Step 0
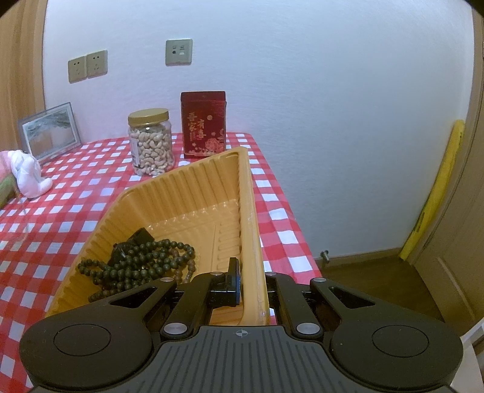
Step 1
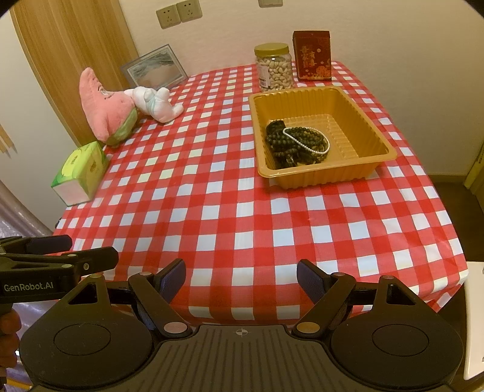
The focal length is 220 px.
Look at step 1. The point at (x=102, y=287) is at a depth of 7.1 centimetres.
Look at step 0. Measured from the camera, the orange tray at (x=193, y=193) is 28.5 centimetres away.
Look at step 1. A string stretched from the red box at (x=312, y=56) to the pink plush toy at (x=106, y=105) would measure 58.2 centimetres.
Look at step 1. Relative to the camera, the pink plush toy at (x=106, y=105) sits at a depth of 46.9 centimetres.
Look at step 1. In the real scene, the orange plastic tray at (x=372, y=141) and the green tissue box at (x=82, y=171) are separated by 56.9 centimetres, point to point.
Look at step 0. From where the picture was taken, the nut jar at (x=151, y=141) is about 43.1 centimetres away.
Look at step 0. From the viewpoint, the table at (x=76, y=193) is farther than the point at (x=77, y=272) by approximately 23.8 centimetres.
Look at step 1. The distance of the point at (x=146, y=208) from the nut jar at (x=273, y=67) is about 46.1 centimetres.
